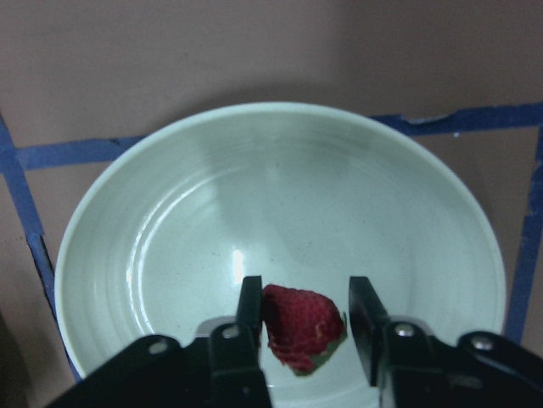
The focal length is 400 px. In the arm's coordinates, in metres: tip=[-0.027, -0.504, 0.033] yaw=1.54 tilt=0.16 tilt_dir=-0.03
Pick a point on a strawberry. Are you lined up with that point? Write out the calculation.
Strawberry: pixel (302, 319)
Spot straight below the gripper: (306, 299)
Error right in the picture: about -0.003 m
Error up in the picture: about 0.004 m
Picture right, in the arm's axes = (cos(yaw), sin(yaw)) = (cos(1.54), sin(1.54)) = (0.031, 1.000)
Picture up, in the arm's axes = (-sin(yaw), cos(yaw)) = (-1.000, 0.031)
Move = error right * picture right + error up * picture up = -0.003 * (0.031, 1.000) + 0.004 * (-1.000, 0.031) = (-0.004, -0.003) m
Target = tip + move = (-0.027, -0.504) + (-0.004, -0.003) = (-0.031, -0.507) m
Distance to move = sqrt((-0.004)^2 + (-0.003)^2) = 0.005 m
Lined up (within 0.02 m)? 0.005 < 0.02, so yes
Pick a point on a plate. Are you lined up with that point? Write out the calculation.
Plate: pixel (302, 195)
Spot straight below the gripper: (306, 299)
Error right in the picture: about -0.001 m
Error up in the picture: about 0.034 m
Picture right, in the arm's axes = (cos(yaw), sin(yaw)) = (cos(1.54), sin(1.54)) = (0.031, 1.000)
Picture up, in the arm's axes = (-sin(yaw), cos(yaw)) = (-1.000, 0.031)
Move = error right * picture right + error up * picture up = -0.001 * (0.031, 1.000) + 0.034 * (-1.000, 0.031) = (-0.034, 0.000) m
Target = tip + move = (-0.027, -0.504) + (-0.034, 0.000) = (-0.061, -0.504) m
Distance to move = sqrt((-0.034)^2 + 0.000^2) = 0.034 m
Lined up (within 0.02 m)? 0.034 >= 0.02, so no
